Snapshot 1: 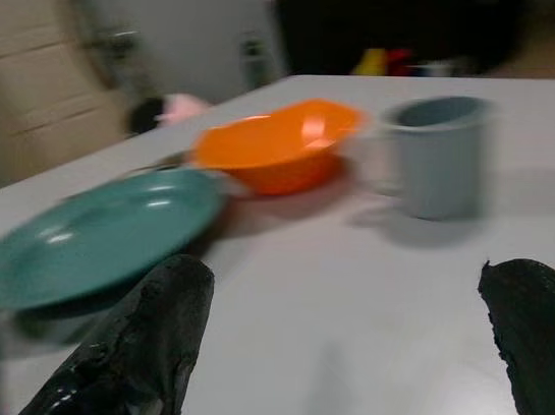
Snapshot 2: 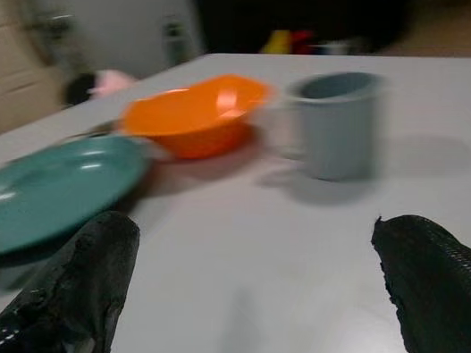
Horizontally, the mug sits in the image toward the right.
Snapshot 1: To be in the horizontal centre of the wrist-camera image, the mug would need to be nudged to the left.
